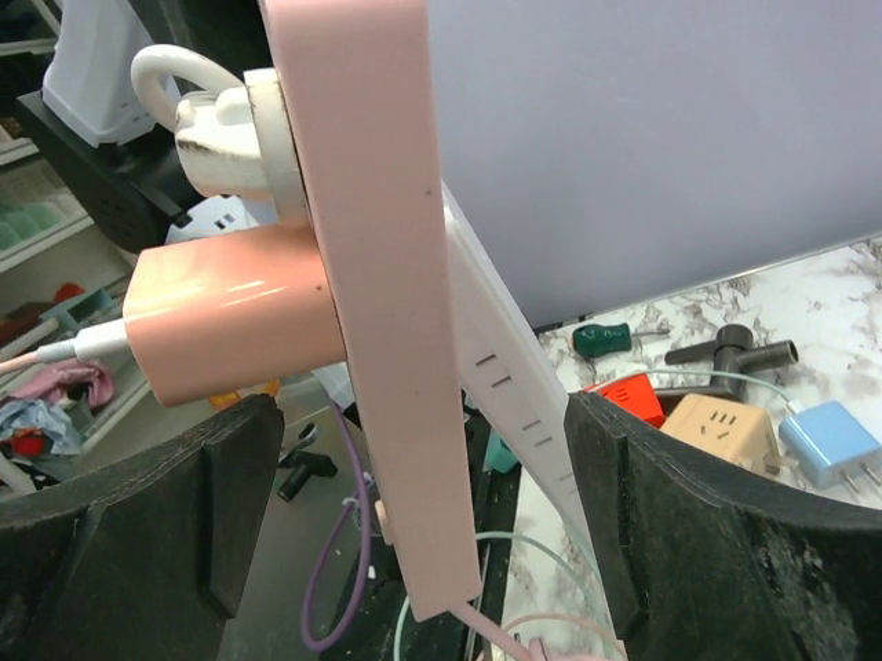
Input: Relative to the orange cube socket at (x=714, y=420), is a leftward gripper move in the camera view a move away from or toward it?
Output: away from
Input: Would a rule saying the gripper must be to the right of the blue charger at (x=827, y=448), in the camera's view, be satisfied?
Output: no
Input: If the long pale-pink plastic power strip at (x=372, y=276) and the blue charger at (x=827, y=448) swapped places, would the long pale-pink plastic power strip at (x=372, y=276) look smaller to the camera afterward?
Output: yes
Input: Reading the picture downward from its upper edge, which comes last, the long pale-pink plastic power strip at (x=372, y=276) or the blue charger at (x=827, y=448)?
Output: the blue charger
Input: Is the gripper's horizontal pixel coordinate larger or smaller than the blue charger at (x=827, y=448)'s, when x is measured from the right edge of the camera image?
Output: larger
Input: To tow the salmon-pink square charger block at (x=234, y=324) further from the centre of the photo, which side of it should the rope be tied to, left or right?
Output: left
